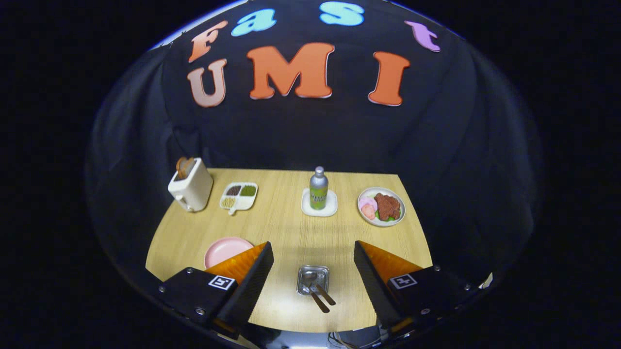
What's the distance between the light wooden table located at (x=286, y=228) and pixel (x=357, y=238)?
=> About 0.245 meters
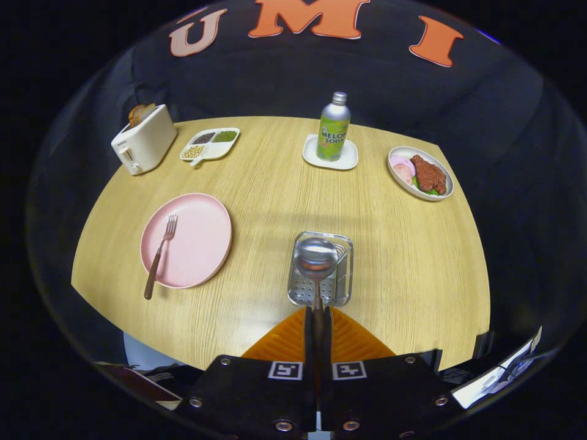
What's the distance between the pink plate located at (x=197, y=235) and pixel (x=320, y=187)?
=> About 0.274 meters
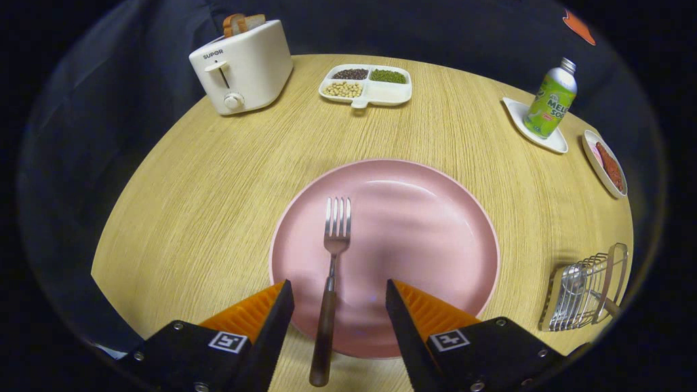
What's the distance between pixel (x=501, y=126) and the white toaster located at (x=243, y=65)?
=> About 0.429 meters
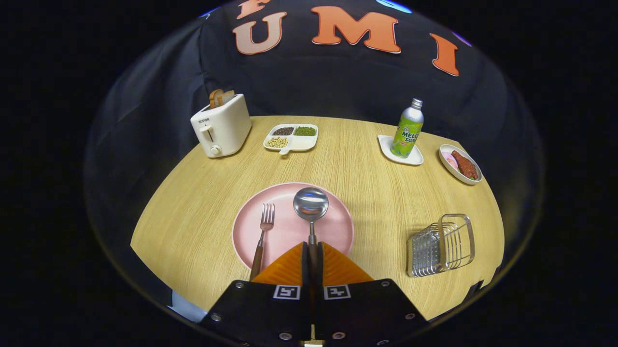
What's the distance between the pink plate located at (x=289, y=226) and the spoon located at (x=311, y=212)?
=> About 0.118 meters
